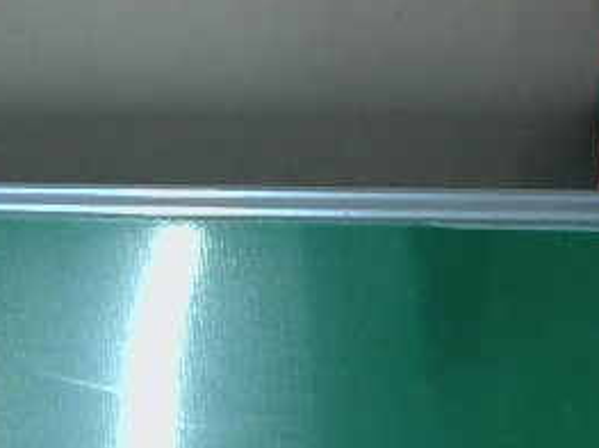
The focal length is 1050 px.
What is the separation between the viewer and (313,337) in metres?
0.203

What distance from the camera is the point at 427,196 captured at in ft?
0.660

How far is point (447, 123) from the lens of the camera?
255 mm

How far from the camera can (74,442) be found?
22.2cm

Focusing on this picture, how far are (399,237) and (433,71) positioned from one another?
73 mm

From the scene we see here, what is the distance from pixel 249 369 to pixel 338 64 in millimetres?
87

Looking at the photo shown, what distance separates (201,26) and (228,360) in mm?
96

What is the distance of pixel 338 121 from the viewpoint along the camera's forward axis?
0.859 ft

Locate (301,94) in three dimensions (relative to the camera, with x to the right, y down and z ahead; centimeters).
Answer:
(0.1, -3.3, 26.3)

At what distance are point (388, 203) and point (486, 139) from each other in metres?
0.065

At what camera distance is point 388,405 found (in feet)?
0.665

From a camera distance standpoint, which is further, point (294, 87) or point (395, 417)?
point (294, 87)

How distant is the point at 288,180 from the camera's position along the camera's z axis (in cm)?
27.0

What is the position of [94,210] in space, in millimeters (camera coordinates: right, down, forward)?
(-39, -3, 208)

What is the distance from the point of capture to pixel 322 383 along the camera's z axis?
205 mm

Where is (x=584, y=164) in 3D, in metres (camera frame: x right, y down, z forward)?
(0.069, -0.014, 0.249)

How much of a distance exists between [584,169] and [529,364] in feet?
0.240

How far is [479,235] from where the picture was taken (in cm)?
18.9

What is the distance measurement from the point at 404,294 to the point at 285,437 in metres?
0.039
